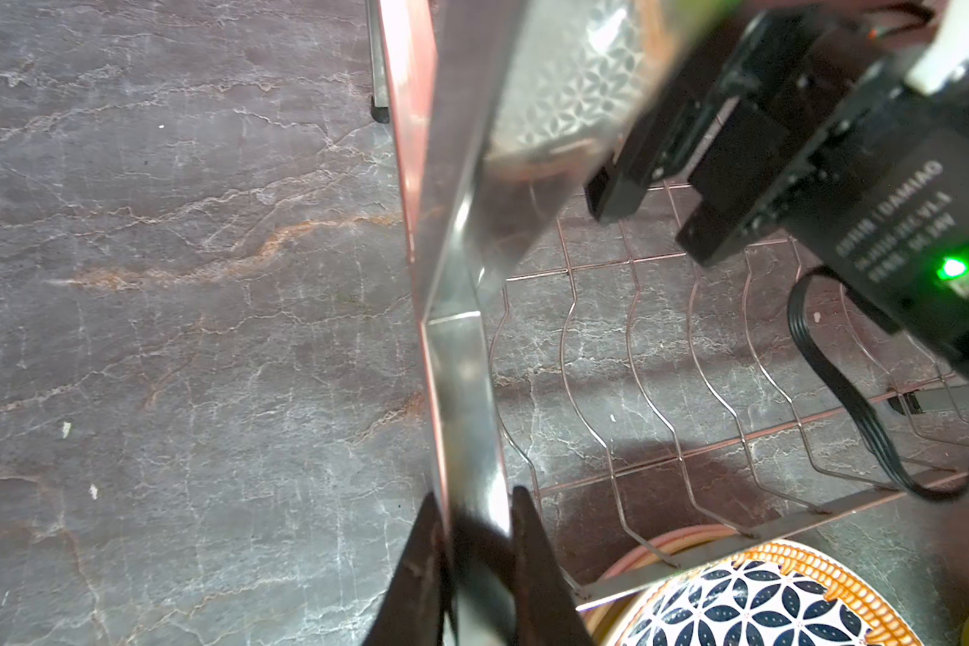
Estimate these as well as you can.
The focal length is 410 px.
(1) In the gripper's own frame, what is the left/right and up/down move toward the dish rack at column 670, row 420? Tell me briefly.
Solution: You'd move 11.5 cm to the right and 9.0 cm down.
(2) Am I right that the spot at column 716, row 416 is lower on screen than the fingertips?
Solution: No.
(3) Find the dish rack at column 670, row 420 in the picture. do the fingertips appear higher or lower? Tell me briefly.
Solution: The fingertips are lower in the picture.
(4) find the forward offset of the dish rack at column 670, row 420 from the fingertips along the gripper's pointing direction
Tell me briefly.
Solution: Approximately 11.7 cm.
